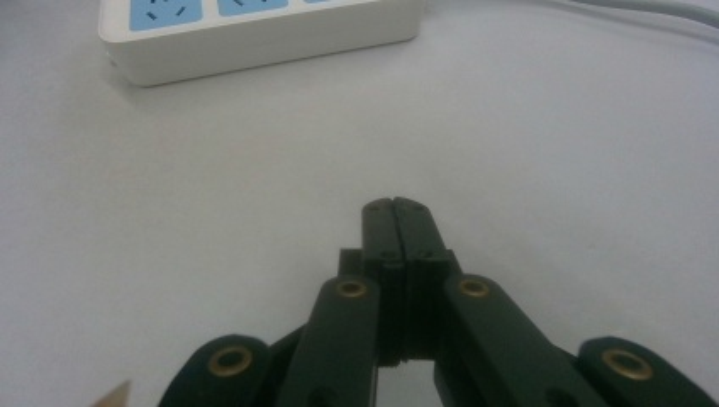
In this image, the depth of point (21, 194) is roughly 16 centimeters.
The camera sees the power strip at (255, 33) at a depth of 18 centimeters.
From the viewpoint of this photo, point (697, 251) is 15 centimeters away.
The z-distance from the camera to point (711, 258) is 15 centimeters.
Between point (284, 90) and point (674, 309), the greater distance from the camera belongs to point (284, 90).
